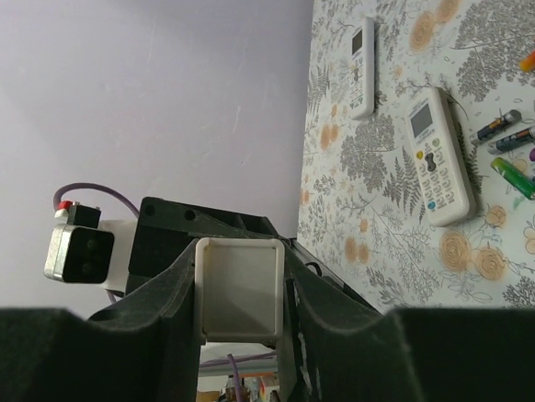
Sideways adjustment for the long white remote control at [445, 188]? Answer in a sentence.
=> The TCP must translate sideways to align with the long white remote control at [445, 188], by 18.0 centimeters right.
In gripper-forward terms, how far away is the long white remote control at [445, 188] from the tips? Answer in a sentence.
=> Looking down the gripper's axis, the fingertips are behind the long white remote control at [445, 188] by 13.5 centimeters.
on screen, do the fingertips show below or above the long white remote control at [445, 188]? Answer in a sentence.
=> In the 2D image, the fingertips are below the long white remote control at [445, 188].
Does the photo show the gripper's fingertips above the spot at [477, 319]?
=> Yes.
